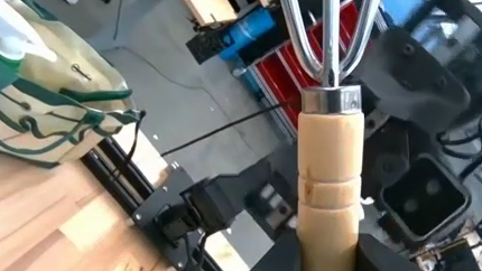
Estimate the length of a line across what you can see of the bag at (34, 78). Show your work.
Physical span ≈ 16.9 cm
Opposite edges: (8, 153), (55, 20)
Span in the image = √((55 - 8)² + (153 - 20)²) = 141 px
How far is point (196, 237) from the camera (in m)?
0.671
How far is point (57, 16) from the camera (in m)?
2.014
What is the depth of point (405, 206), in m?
0.234
